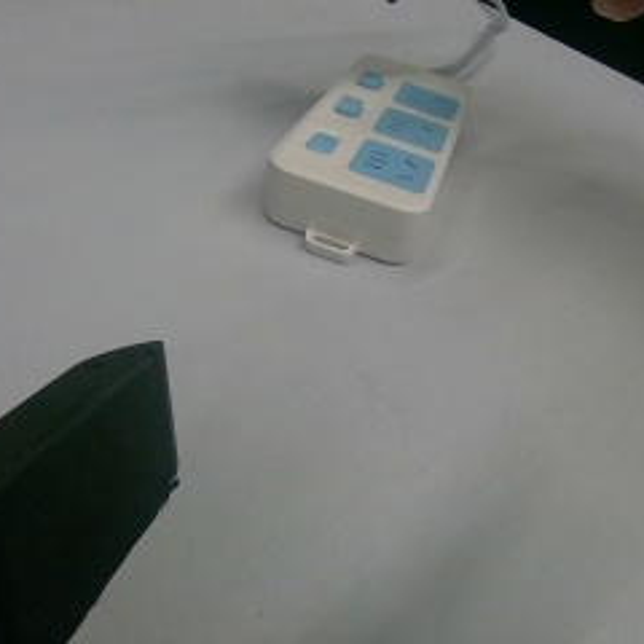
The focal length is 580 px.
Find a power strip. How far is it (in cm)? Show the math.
Pixel: (358, 165)
Edges: (285, 136), (439, 183)
Span in pixels = √((439 − 285)² + (183 − 136)²) = 161 px
Actual span ≈ 7.1 cm
Distance from the camera = focal length × actual span / span in pixels = 580 × 7.1 / 161 = 25.6 cm
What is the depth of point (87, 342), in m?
0.187
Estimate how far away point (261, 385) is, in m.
0.192
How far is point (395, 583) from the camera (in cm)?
15.7
